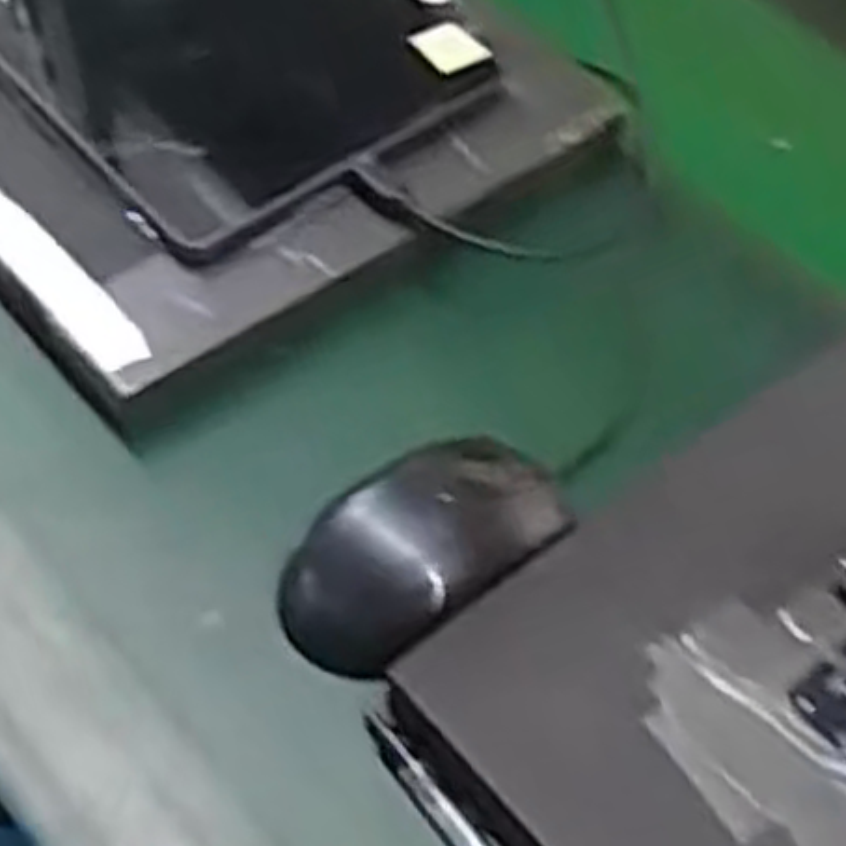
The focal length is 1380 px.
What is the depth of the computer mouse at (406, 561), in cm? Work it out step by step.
Edge pixels: (287, 643), (526, 455)
Physical size: about 10.7 cm
Size in the image = sqrt((526 - 287)^2 + (643 - 455)^2) = 304 px
Depth = focal length * physical size / size in the image = 1380 * 10.7 / 304 = 48.6 cm
